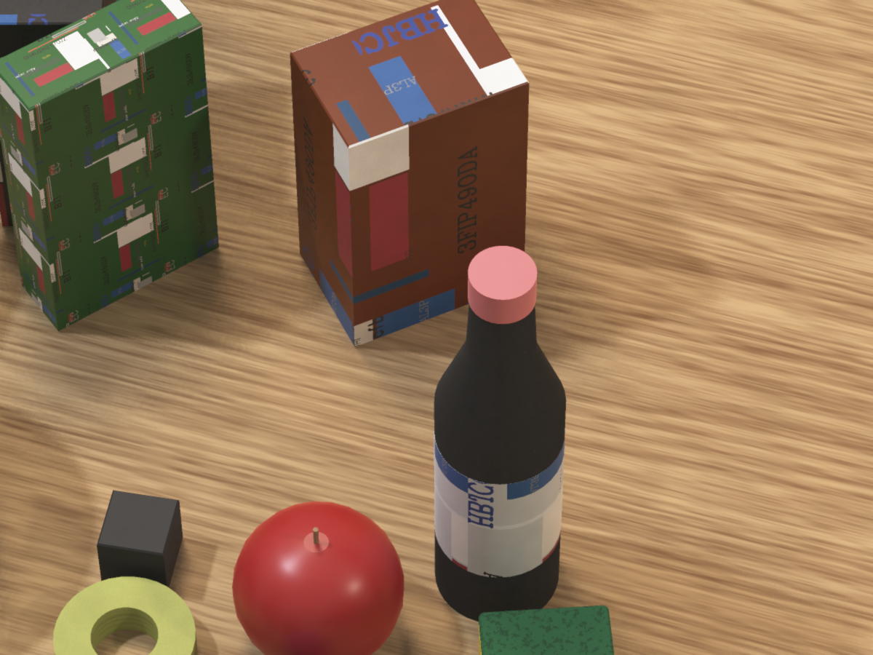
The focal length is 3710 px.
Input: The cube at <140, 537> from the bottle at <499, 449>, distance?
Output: 0.20 m
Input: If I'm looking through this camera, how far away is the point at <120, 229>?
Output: 1.86 m
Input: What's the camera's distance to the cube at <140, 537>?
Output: 1.77 m
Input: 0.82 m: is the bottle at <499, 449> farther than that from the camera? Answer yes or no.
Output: yes
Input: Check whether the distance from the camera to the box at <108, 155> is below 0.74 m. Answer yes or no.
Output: no
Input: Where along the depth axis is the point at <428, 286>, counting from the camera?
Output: 1.87 m
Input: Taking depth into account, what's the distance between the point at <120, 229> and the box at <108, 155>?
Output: 0.06 m
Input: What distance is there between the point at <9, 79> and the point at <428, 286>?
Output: 0.24 m
